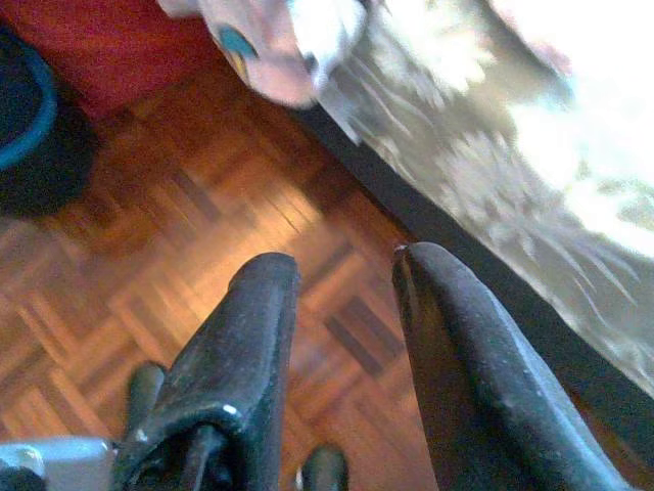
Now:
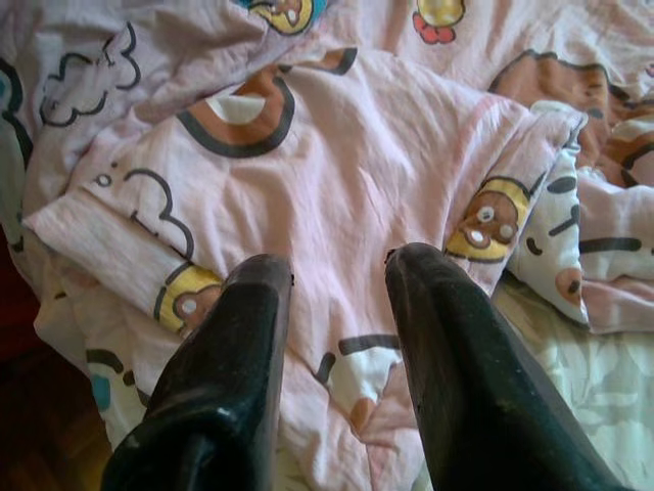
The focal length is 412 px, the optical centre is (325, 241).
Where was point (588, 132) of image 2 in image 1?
out of view
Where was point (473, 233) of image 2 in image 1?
out of view
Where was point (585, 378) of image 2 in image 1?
out of view
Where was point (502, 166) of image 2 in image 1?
out of view
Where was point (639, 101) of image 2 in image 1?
out of view
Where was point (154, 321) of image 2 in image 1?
out of view
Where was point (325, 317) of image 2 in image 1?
out of view
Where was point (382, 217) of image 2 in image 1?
out of view
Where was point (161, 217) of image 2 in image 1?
out of view
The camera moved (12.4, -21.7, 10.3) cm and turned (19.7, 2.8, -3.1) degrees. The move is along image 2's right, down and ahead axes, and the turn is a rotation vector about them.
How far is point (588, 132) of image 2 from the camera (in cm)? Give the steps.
Match in image 1: out of view, so can't triangulate
Depth by eye ≈ 43.0 cm
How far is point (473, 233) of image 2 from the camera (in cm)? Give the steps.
Match in image 1: out of view, so can't triangulate
Depth by eye ≈ 32.7 cm
